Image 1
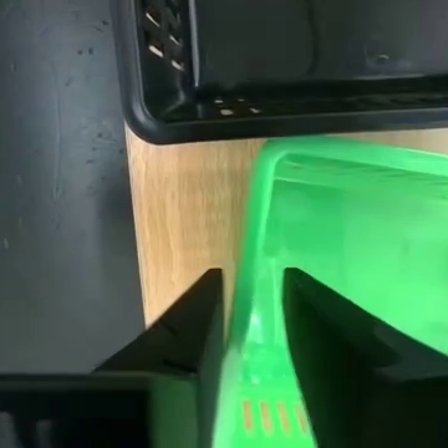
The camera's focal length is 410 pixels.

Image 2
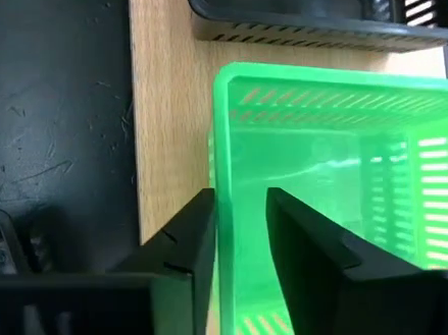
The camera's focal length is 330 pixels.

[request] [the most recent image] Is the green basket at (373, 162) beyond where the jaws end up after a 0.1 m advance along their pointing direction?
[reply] Nope.
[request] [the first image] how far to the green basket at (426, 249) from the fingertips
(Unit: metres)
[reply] 0.085
